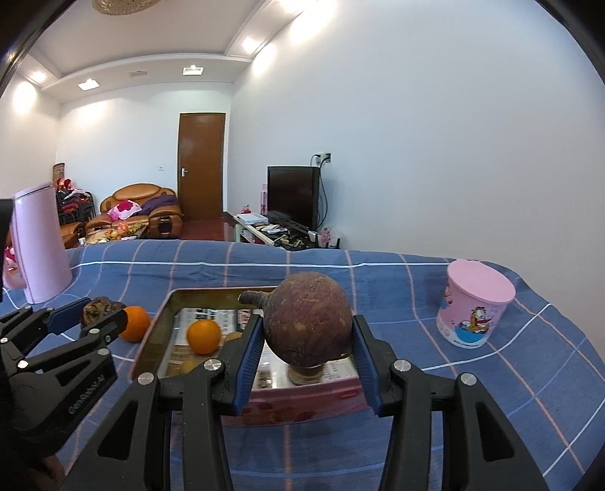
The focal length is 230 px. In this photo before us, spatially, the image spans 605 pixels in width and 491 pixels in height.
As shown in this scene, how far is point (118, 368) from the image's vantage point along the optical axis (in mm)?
165

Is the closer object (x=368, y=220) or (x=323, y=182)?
(x=368, y=220)

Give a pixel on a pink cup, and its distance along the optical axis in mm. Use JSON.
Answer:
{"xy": [474, 304], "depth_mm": 206}

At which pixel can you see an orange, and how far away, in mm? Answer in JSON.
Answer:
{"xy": [203, 337], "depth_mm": 206}

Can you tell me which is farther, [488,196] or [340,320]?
[488,196]

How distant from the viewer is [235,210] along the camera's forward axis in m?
3.667

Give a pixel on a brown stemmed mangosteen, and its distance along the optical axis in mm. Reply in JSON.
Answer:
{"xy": [308, 324], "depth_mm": 96}

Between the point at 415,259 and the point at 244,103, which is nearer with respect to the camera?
the point at 415,259

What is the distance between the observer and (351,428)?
148 mm

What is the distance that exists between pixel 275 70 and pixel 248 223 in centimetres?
186.6

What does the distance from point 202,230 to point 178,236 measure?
0.481m

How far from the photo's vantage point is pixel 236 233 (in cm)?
247.0

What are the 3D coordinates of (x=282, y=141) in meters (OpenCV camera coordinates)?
(-0.227, -1.181, 2.080)

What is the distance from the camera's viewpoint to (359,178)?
1.341 meters

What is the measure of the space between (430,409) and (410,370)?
2.0 cm

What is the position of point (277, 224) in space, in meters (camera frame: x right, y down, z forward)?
(-0.240, -0.317, 2.012)

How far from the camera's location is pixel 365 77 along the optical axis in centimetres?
110.2

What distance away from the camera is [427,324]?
280mm

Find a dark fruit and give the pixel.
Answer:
(98, 307)

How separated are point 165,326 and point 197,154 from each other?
433.6 centimetres

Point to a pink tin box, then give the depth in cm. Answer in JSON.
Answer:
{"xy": [302, 393], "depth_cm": 14.0}

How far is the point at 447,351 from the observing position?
0.749 ft
